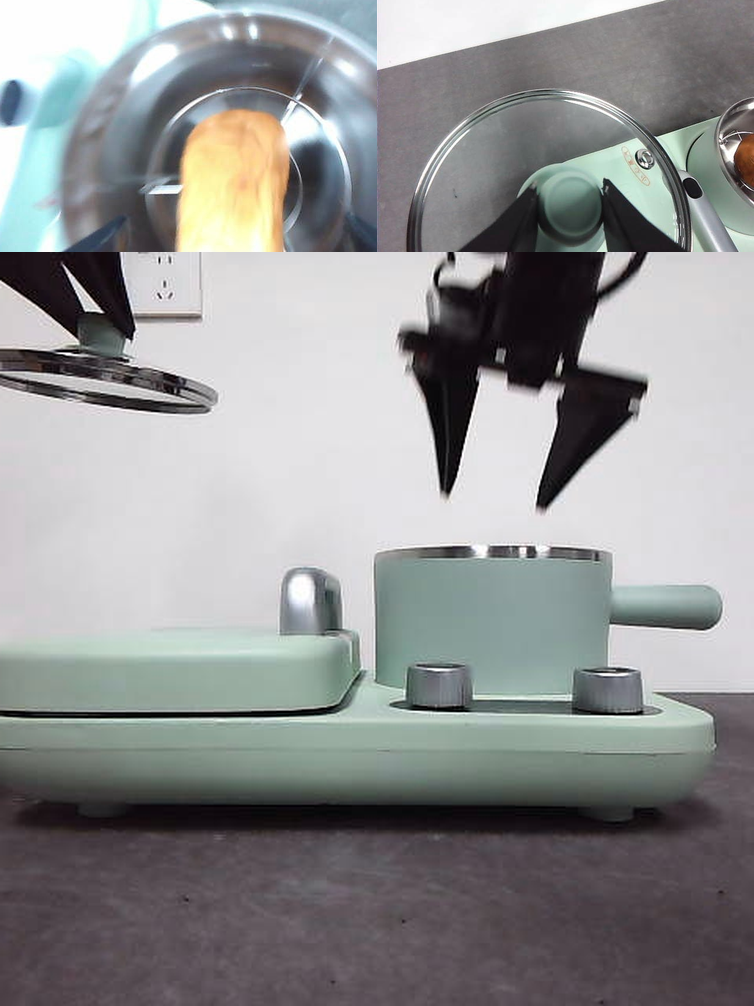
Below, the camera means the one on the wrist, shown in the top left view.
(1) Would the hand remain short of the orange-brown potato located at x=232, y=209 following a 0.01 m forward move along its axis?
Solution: Yes
